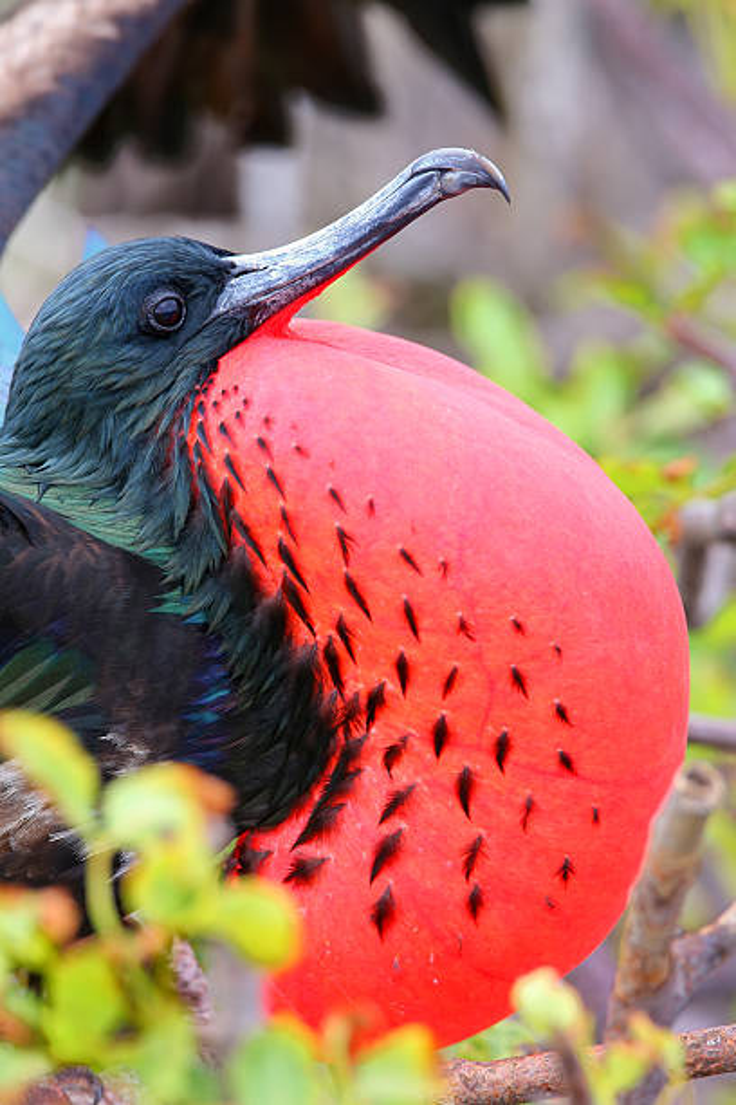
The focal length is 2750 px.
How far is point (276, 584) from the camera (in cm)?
90.8
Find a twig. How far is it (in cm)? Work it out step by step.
Location: (661, 898)
Edges: (621, 1035), (700, 764)
Span in pixels = √((700 - 621)² + (1035 - 764)²) = 282 px
True span ≈ 9.8 cm
Depth = focal length × true span / span in pixels = 2750 × 9.8 / 282 = 95.6 cm
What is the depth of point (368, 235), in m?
0.953
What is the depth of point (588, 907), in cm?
88.7
